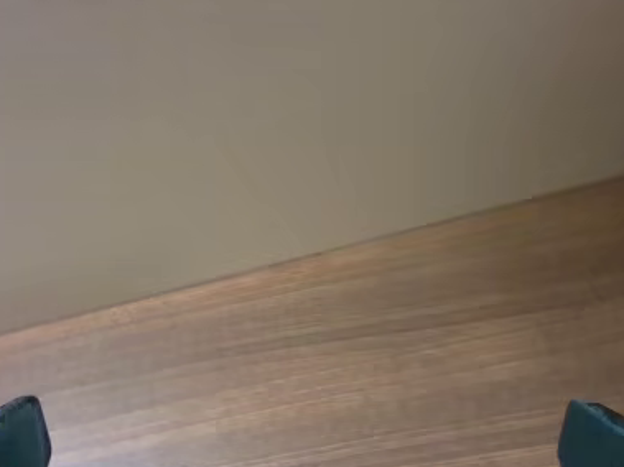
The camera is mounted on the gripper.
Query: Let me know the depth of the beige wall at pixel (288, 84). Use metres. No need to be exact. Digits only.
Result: 0.42
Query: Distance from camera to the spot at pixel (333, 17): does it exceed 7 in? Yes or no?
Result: Yes
